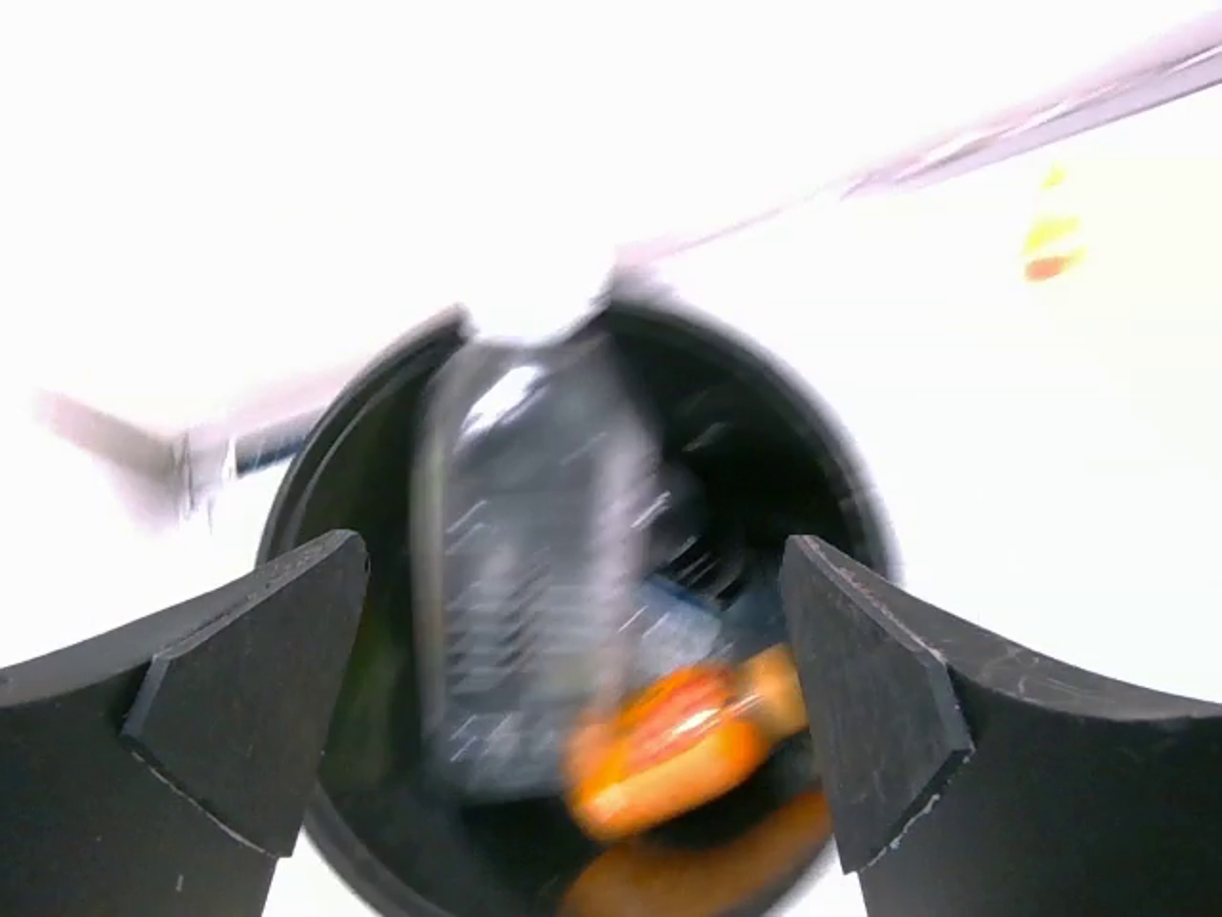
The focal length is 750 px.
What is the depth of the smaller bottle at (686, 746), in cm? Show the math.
Actual span ≈ 6.0 cm
Edges: (655, 683), (713, 799)
Span in pixels = sqrt((713 - 655)^2 + (799 - 683)^2) = 130 px
Depth = focal length * actual span / span in pixels = 750 * 6.0 / 130 = 34.6 cm
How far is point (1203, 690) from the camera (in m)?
0.432
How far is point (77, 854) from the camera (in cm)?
7.1
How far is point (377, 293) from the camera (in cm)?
56.4
